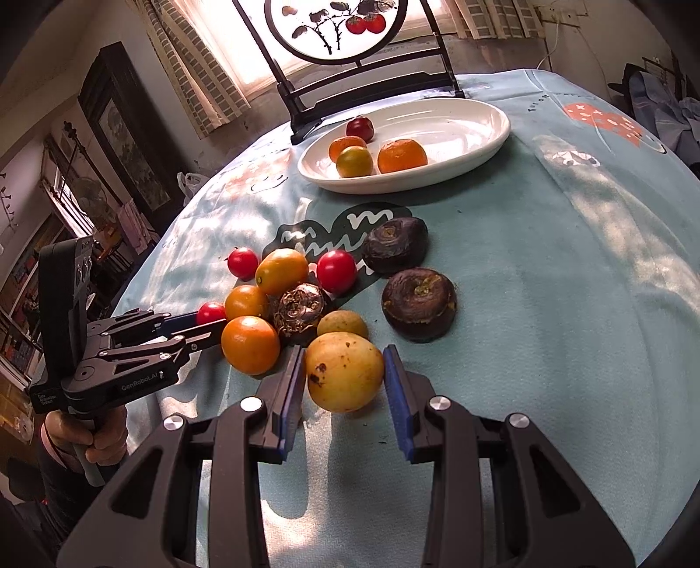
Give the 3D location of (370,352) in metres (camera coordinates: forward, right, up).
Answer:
(0.112, 0.010, -0.029)

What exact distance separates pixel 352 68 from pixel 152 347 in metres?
0.564

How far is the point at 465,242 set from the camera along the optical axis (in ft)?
0.557

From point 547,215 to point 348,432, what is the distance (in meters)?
0.195

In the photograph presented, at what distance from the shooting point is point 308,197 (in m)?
0.298

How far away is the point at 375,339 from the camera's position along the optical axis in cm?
15.5

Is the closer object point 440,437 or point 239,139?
point 440,437

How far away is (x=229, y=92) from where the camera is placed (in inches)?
36.59

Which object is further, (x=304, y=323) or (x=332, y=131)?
(x=332, y=131)

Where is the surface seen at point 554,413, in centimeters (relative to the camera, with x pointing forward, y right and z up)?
(8.3, 9.4, -5.8)

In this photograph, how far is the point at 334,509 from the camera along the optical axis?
0.312ft

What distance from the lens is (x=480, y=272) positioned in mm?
150

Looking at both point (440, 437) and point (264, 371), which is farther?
point (264, 371)

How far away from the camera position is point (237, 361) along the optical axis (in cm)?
15.3

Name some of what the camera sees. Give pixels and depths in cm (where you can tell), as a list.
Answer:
- speckled yellow fruit (344, 371): 10.5 cm
- black-framed round screen (337, 26)

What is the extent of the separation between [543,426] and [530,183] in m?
0.191

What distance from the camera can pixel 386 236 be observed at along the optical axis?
0.179 m

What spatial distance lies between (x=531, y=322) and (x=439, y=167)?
13.3 cm
